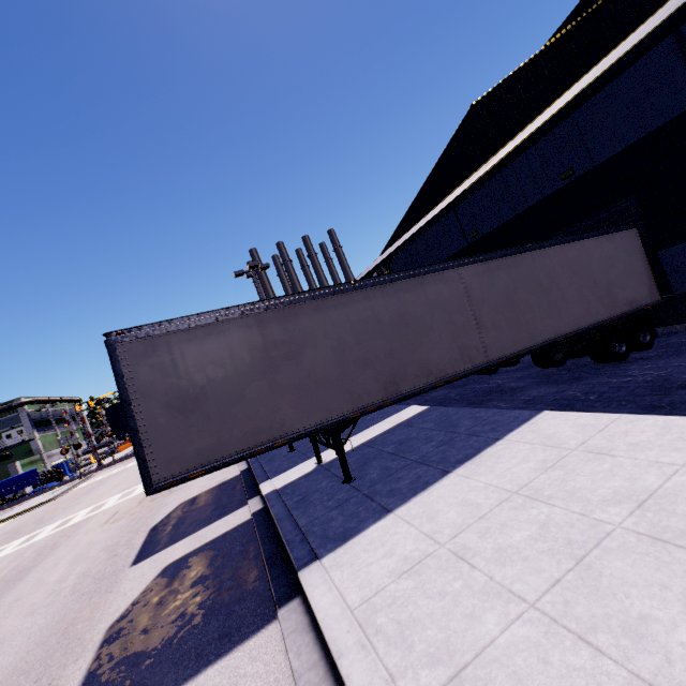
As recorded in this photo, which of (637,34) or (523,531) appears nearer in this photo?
(523,531)

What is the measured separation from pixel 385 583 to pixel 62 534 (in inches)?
668

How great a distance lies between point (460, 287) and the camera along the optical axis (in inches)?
337

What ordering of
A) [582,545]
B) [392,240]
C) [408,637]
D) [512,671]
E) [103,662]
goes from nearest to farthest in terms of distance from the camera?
[512,671], [408,637], [582,545], [103,662], [392,240]

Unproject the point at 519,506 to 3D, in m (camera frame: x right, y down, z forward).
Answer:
(2.16, 2.01, 4.21)

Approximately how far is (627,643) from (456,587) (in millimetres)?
1370

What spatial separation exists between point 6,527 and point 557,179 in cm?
3784

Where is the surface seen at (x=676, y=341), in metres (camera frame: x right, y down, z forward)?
(10.30, -0.05, 10.59)

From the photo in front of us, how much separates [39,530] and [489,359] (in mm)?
23153

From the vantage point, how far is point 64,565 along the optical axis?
32.8 ft

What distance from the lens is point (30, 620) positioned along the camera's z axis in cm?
721

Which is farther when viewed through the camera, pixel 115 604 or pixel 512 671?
pixel 115 604

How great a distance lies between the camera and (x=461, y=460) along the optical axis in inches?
238

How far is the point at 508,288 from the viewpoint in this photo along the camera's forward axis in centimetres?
909

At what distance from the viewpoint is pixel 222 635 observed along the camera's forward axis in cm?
444

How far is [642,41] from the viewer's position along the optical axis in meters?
5.50

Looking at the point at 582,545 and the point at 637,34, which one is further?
the point at 637,34

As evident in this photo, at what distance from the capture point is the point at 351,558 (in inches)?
177

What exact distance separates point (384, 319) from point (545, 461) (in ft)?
13.3

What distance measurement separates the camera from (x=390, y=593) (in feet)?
12.0

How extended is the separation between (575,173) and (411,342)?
10316mm

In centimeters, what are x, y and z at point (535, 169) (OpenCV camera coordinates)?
(767, -690, 1367)

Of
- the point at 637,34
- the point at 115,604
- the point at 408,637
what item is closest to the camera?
the point at 408,637
